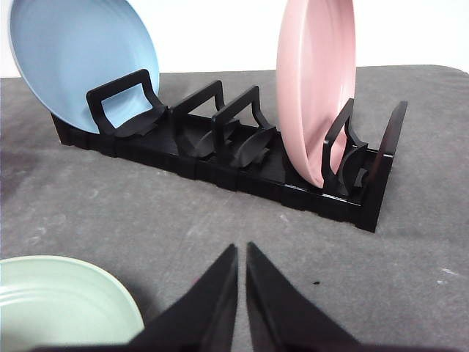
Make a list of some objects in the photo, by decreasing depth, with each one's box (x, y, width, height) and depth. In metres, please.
1. black dish rack: [52, 70, 355, 162]; 0.412 m
2. light blue plate: [10, 0, 149, 133]; 0.403 m
3. pink plate: [277, 0, 79, 188]; 0.332 m
4. light green plate: [0, 256, 144, 96]; 0.233 m

